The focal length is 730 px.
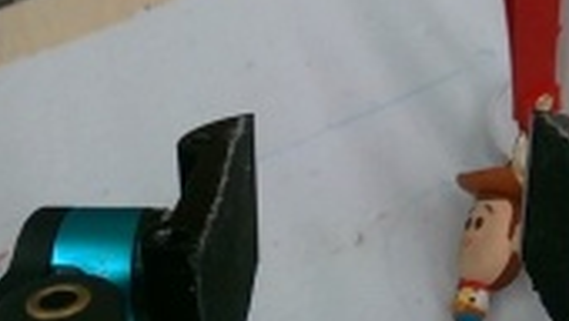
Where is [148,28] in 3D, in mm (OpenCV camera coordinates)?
(-75, -74, 411)

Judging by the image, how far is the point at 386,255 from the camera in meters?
0.29

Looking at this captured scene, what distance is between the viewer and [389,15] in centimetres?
37.6

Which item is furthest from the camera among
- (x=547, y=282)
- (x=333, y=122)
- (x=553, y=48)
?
(x=333, y=122)

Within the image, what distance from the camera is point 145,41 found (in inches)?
15.90

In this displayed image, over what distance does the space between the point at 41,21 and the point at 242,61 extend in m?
0.16

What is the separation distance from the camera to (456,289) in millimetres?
273

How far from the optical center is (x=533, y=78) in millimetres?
238

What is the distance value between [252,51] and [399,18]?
7.8cm

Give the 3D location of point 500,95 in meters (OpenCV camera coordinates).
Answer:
(0.096, -0.029, 0.319)

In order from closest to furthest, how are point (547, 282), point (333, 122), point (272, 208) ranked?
point (547, 282) < point (272, 208) < point (333, 122)

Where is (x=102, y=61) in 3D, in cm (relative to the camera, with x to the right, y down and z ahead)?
(-9.9, -5.4, 40.3)

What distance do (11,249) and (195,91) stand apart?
0.12 meters

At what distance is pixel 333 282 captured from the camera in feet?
0.95

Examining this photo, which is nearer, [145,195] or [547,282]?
[547,282]

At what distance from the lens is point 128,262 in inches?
3.06

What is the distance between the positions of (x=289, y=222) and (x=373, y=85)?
0.274 feet

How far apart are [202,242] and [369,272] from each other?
0.22 meters

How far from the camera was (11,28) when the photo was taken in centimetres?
46.8

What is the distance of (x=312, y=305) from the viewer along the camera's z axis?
285mm

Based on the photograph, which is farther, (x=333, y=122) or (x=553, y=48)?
(x=333, y=122)

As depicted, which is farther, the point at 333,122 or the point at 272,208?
the point at 333,122

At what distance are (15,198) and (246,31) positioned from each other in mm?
144
